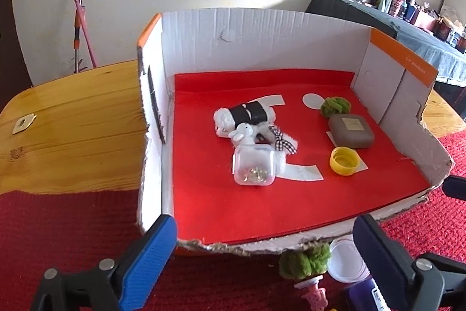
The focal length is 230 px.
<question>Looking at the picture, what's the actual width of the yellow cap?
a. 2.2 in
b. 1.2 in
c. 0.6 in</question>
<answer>b</answer>
